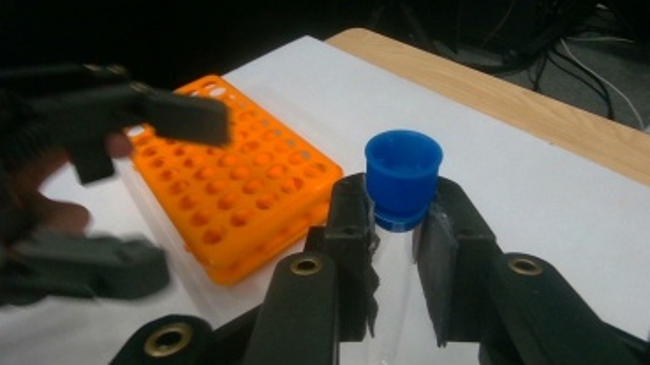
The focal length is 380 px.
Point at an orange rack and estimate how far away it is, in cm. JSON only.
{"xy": [242, 191], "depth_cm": 29.7}
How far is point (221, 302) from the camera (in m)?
0.29
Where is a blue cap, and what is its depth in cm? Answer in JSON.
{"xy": [404, 152], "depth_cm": 8.2}
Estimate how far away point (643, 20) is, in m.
1.37
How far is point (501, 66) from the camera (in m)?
1.59
